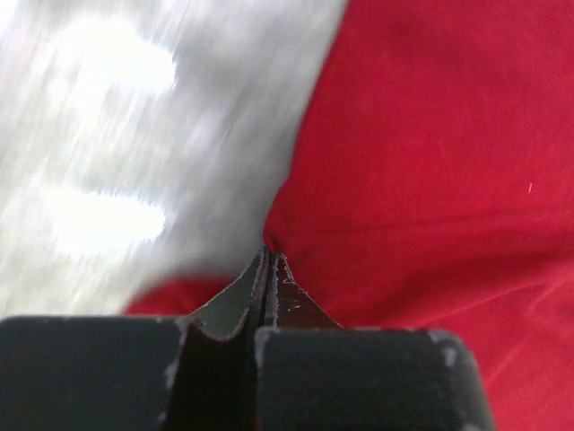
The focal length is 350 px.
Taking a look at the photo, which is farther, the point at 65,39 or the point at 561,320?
the point at 561,320

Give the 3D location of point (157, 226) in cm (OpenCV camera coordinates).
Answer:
(-5.2, 0.4, 14.2)

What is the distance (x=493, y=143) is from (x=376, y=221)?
0.062m

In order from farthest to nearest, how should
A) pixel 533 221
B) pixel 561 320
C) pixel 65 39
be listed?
pixel 561 320 → pixel 533 221 → pixel 65 39

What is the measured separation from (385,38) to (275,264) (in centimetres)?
9.4

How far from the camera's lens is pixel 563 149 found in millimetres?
160

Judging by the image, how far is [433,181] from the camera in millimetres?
155

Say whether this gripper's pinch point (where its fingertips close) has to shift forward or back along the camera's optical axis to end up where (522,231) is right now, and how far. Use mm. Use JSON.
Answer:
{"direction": "forward", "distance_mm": 21}

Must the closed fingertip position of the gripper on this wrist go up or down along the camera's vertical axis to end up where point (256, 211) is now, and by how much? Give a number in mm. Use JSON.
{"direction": "up", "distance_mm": 20}

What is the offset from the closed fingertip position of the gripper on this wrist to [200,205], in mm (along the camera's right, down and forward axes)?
(-29, -23, -7)

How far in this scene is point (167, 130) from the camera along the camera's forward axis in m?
0.130

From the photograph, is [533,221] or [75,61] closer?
[75,61]

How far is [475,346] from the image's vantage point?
0.637 feet

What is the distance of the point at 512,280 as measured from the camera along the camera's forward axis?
0.565 ft

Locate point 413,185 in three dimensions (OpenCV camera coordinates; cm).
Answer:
(5.6, -1.4, 15.3)

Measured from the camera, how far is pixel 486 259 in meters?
0.171

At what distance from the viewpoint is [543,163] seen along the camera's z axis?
0.161 m

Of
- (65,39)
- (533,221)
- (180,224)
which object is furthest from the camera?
(533,221)

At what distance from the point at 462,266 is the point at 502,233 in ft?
0.082

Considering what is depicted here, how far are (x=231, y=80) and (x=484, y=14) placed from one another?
101mm

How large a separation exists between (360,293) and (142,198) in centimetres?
10.4

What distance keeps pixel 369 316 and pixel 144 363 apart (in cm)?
15.2

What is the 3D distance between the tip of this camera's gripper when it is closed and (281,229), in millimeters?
13

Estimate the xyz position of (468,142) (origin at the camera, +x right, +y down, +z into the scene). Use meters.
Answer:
(0.080, -0.033, 0.152)

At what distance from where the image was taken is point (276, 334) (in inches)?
1.29

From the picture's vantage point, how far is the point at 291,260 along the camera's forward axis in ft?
0.502
